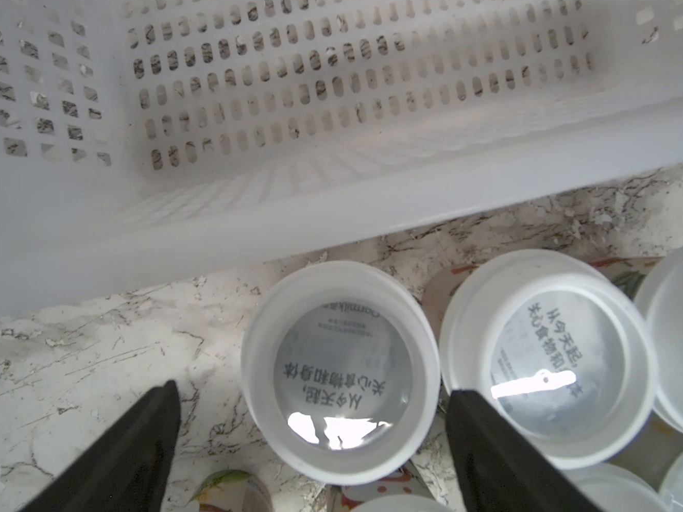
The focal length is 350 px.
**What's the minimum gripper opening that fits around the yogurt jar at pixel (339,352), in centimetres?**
To grasp the yogurt jar at pixel (339,352), the gripper must open about 6.6 cm.

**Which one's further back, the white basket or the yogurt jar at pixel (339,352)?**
From the camera's viewpoint, the farther of the white basket and the yogurt jar at pixel (339,352) is the white basket.

